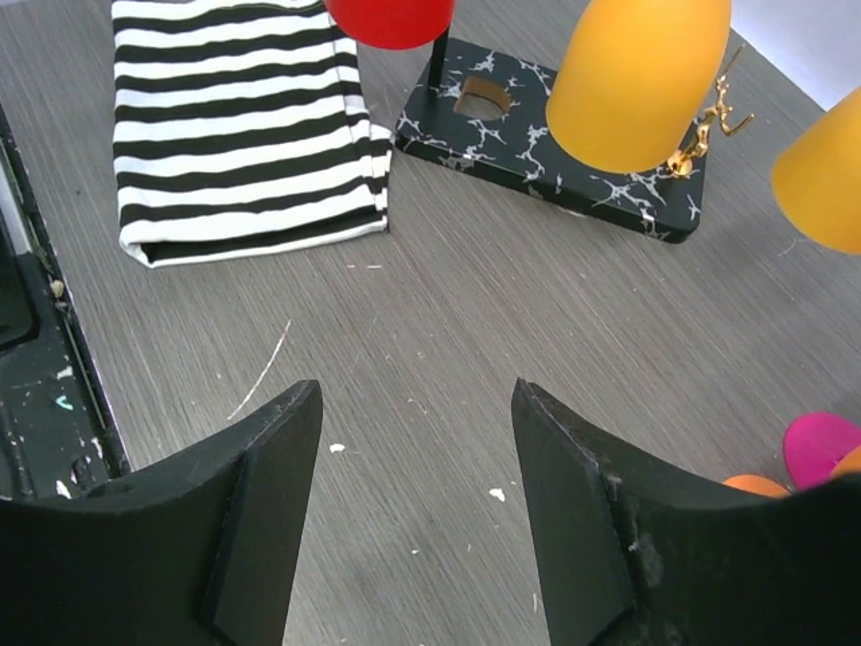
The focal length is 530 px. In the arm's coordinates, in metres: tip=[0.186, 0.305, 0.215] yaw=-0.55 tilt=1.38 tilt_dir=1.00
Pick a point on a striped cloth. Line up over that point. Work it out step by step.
Striped cloth: pixel (249, 148)
Going straight down, the gripper lands at: (384, 513)
Error right in the picture ≈ -0.120 m
Error up in the picture ≈ 0.276 m
Picture right, in the arm's axes = (cos(yaw), sin(yaw)) = (cos(-0.55), sin(-0.55)) = (0.853, -0.523)
Picture up, in the arm's axes = (-sin(yaw), cos(yaw)) = (0.523, 0.853)
Move = error right × picture right + error up × picture up = -0.120 × (0.853, -0.523) + 0.276 × (0.523, 0.853) = (0.042, 0.298) m
New position = tip + move = (0.186, 0.305) + (0.042, 0.298) = (0.228, 0.603) m
Distance to move = √(0.042² + 0.298²) = 0.301 m
Lined up already (within 0.02 m)? 0.301 ≥ 0.02, so no
